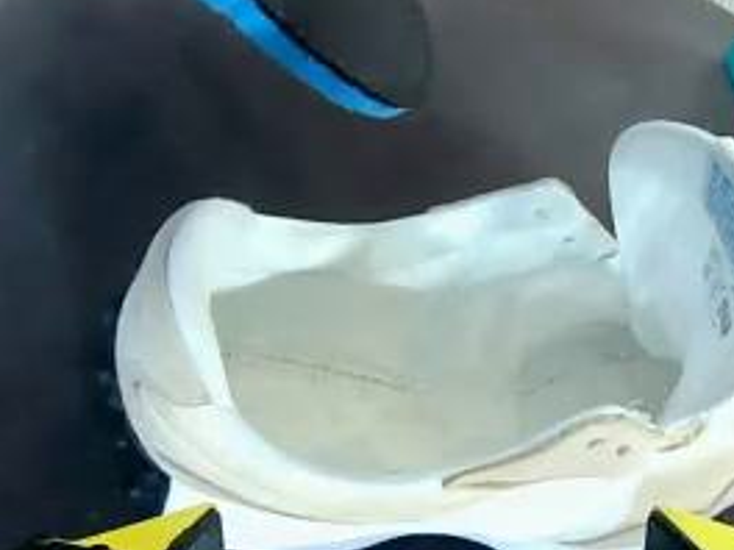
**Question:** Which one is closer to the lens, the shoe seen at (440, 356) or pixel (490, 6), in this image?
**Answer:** The shoe seen at (440, 356)

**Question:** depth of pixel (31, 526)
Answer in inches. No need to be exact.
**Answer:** About 7 inches

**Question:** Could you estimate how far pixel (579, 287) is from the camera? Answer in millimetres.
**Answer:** About 185 millimetres

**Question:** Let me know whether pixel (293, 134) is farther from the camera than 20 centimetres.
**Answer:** Yes

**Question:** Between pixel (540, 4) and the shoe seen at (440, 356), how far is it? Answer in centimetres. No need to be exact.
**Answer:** About 44 centimetres

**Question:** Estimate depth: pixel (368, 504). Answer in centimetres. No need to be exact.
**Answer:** About 14 centimetres

